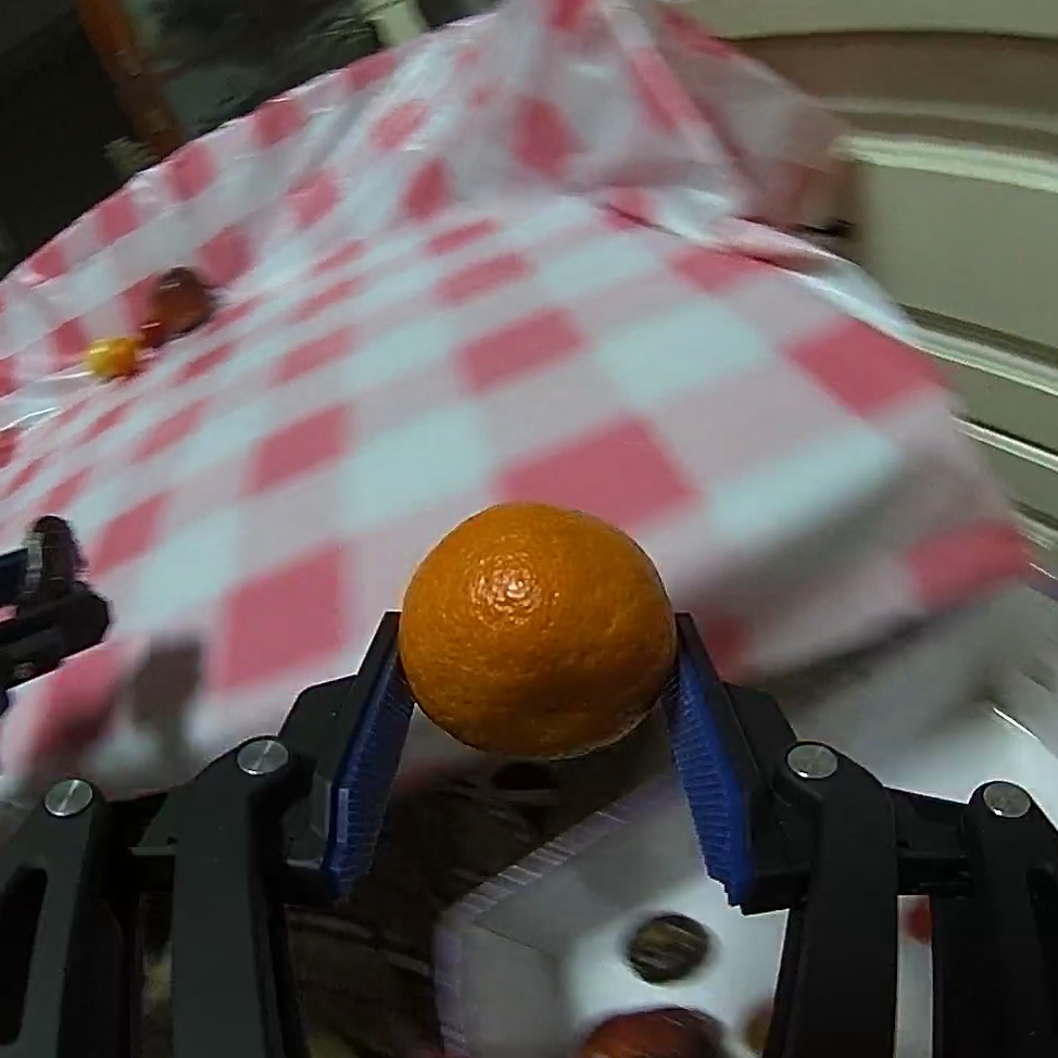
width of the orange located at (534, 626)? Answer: Approximately 4.6 cm.
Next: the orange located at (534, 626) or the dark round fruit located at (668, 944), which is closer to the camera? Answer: the orange
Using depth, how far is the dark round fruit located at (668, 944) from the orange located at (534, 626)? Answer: Roughly 27.3 cm in a straight line.
